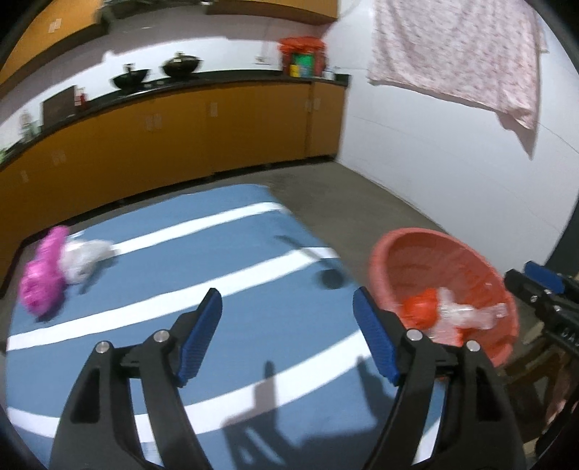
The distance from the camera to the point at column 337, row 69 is 157.5 centimeters.
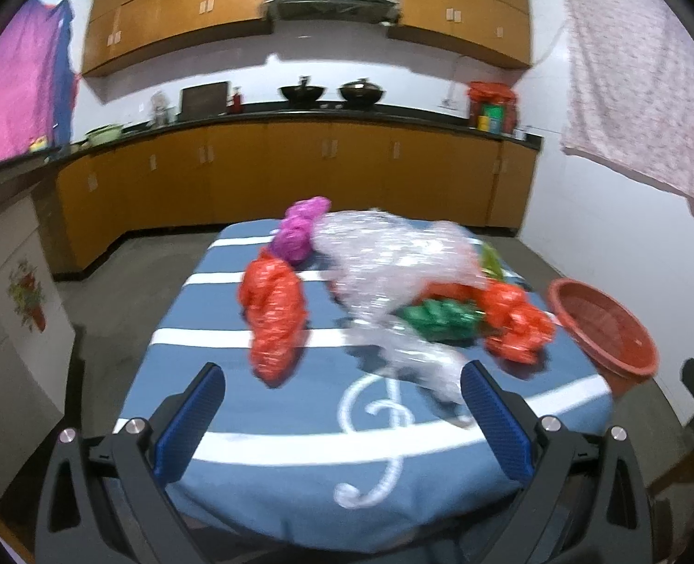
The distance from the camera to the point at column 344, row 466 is 17.9 centimeters.
